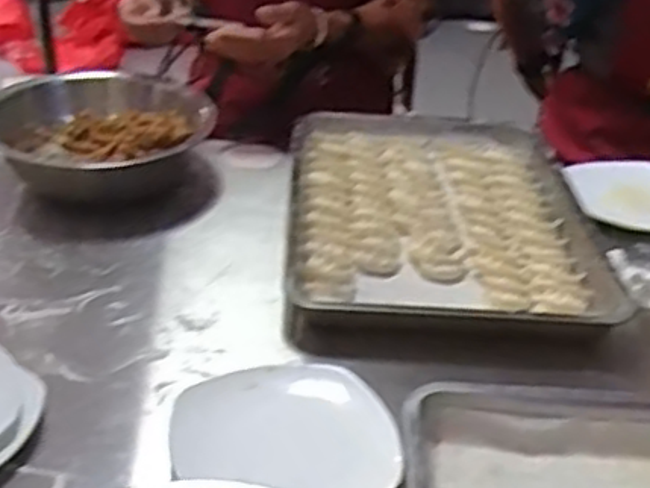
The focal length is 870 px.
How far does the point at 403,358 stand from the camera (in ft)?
2.660

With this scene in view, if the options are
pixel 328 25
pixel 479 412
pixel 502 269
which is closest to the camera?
pixel 479 412

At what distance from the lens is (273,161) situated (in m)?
1.148

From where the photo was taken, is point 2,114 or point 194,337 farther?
point 2,114

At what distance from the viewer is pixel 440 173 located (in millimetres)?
1119

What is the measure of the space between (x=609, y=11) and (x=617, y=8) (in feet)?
0.042

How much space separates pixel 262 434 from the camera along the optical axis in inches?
27.98

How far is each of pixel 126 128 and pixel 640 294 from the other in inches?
24.75

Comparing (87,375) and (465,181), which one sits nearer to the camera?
(87,375)

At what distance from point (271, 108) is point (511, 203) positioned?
18.39 inches

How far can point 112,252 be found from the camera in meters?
0.946

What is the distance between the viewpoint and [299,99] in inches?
53.26

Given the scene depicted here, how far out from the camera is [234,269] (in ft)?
3.019

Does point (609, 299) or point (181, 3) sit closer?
point (609, 299)

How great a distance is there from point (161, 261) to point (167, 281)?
0.039 metres

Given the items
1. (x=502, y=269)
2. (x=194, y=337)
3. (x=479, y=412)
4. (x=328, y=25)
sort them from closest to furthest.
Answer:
1. (x=479, y=412)
2. (x=194, y=337)
3. (x=502, y=269)
4. (x=328, y=25)

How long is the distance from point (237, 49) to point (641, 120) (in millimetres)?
618

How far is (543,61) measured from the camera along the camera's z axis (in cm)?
153.4

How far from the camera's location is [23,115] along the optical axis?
1.098 m

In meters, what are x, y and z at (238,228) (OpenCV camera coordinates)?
(-0.100, -0.018, 1.005)

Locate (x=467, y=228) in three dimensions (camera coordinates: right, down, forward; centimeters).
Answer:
(16.3, -1.8, 99.9)

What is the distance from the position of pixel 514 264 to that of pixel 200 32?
0.531 meters

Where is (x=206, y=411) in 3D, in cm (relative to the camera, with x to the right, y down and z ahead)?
(-9.8, 13.9, 71.4)
